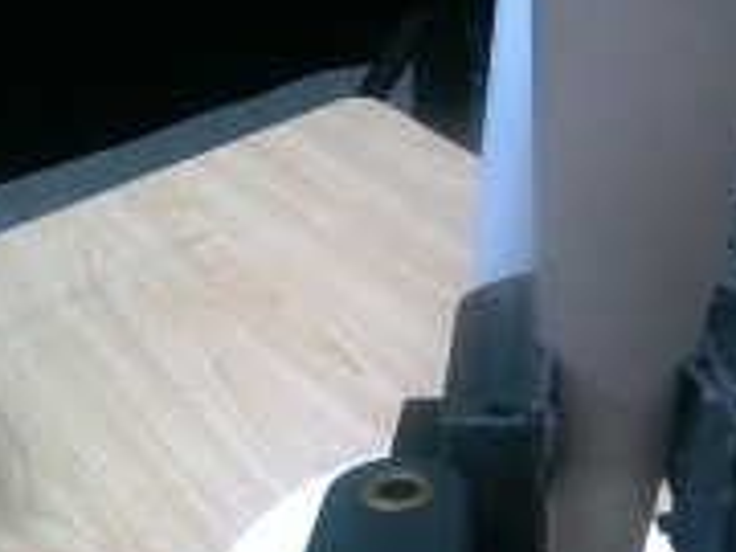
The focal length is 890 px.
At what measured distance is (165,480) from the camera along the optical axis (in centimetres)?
42.2

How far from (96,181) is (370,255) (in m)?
1.10

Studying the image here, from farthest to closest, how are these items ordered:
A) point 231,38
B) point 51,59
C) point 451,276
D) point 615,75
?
1. point 231,38
2. point 51,59
3. point 451,276
4. point 615,75

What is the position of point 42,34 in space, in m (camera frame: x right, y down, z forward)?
(-0.455, -0.344, 1.378)

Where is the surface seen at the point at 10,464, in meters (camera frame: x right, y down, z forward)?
(-0.160, 0.087, 0.434)

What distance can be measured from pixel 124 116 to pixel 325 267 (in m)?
1.07

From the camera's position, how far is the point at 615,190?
71 mm

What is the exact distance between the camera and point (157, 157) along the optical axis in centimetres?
159.9

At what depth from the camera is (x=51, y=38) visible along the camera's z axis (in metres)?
1.39

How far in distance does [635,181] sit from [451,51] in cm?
159.6

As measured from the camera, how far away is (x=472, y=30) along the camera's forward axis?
5.208 feet

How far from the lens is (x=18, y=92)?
1.40 metres

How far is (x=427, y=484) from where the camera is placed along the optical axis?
7.1 centimetres

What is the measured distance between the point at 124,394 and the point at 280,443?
85 mm

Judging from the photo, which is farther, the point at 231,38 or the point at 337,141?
the point at 231,38

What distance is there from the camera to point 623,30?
63 mm

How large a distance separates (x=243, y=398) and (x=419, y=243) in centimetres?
15.7

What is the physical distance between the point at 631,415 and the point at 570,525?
17mm

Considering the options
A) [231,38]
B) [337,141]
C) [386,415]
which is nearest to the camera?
[386,415]

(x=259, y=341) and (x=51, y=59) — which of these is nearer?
(x=259, y=341)

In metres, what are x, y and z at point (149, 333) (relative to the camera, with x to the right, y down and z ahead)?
(-0.114, 0.031, 0.499)

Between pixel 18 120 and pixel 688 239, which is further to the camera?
pixel 18 120

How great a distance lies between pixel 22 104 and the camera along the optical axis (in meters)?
1.41
